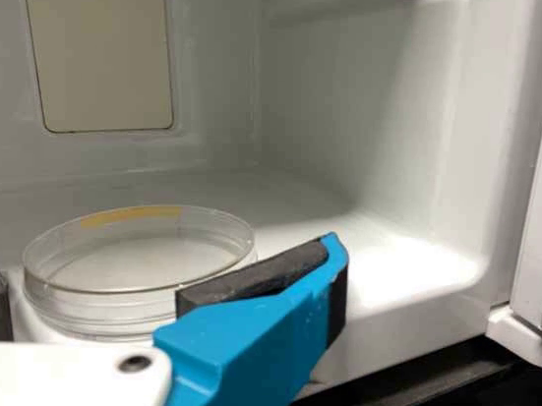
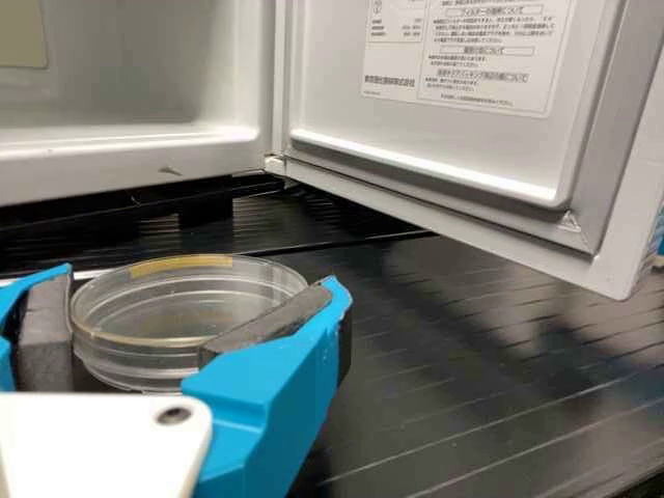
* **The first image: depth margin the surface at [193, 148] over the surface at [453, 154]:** 0.191 m
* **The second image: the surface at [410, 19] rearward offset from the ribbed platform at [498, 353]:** 0.047 m
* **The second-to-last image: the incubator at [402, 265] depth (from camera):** 0.211 m
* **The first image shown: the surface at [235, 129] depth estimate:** 0.405 m
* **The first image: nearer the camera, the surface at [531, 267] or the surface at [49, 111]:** the surface at [531, 267]
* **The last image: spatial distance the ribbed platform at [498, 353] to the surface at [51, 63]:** 0.566 m
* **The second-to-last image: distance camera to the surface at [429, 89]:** 0.212 m
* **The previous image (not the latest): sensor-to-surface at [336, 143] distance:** 0.301 m
